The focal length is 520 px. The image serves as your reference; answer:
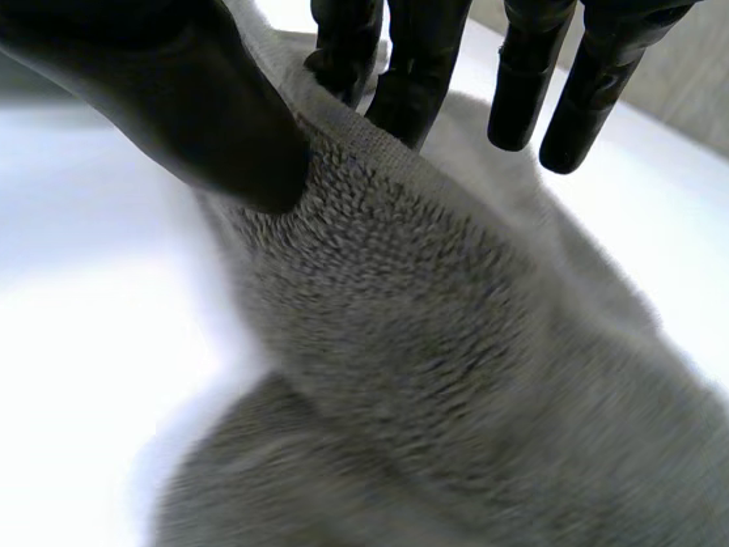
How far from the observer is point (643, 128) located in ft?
1.89

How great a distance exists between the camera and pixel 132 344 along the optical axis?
0.21 meters

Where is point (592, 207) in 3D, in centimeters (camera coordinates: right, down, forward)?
(17.1, -4.9, 38.7)

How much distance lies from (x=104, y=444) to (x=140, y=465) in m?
0.02

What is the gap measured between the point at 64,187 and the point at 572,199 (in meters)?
0.33

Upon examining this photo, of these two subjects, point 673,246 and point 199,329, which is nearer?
point 199,329

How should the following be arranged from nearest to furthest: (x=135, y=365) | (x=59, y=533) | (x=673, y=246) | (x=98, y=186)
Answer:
(x=59, y=533) → (x=135, y=365) → (x=98, y=186) → (x=673, y=246)

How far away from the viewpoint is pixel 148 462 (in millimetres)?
176

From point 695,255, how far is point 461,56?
349 mm

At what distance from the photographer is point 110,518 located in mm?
162

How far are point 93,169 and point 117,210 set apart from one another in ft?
0.12

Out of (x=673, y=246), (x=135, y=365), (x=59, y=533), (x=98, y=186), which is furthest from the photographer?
(x=673, y=246)

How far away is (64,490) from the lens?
16.5cm

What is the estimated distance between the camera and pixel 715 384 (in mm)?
269

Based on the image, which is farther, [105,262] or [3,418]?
[105,262]

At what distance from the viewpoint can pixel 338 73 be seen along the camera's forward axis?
14.4 cm

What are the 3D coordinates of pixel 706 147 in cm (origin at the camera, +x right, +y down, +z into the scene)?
(38.7, -14.3, 58.4)

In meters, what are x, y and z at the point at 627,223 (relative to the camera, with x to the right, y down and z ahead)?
(0.196, -0.037, 0.384)

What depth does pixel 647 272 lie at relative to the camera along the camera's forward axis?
1.113ft

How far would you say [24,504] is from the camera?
16.0 centimetres

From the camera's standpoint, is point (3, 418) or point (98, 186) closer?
point (3, 418)

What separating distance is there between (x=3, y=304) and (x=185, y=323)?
0.07 metres

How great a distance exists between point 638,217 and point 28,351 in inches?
15.82
